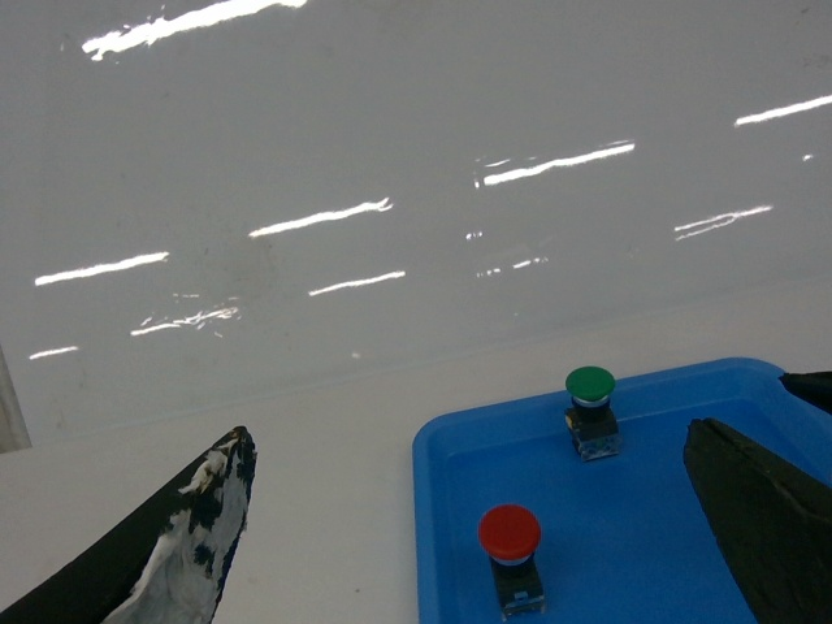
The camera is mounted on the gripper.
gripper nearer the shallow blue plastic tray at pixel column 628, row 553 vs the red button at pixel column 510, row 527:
the red button
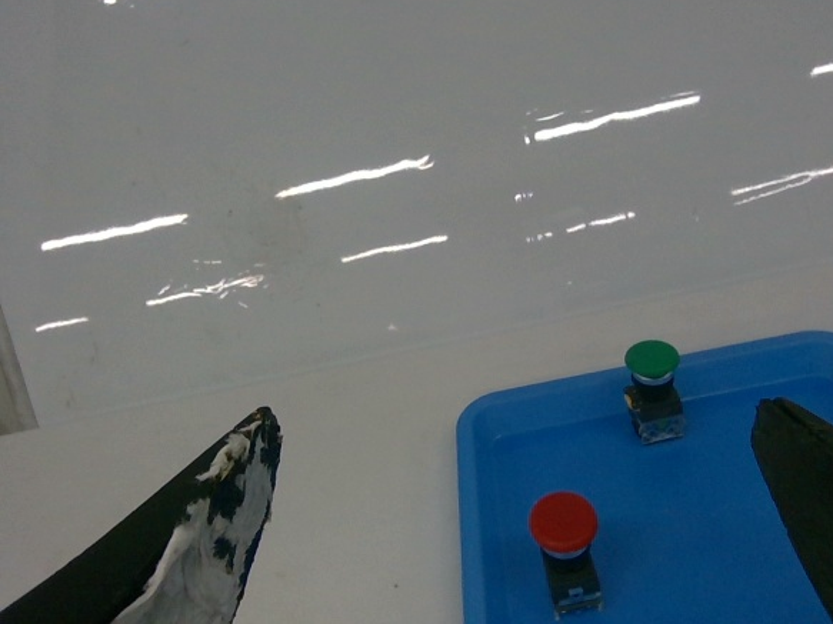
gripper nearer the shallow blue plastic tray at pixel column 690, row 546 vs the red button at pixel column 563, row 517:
the red button
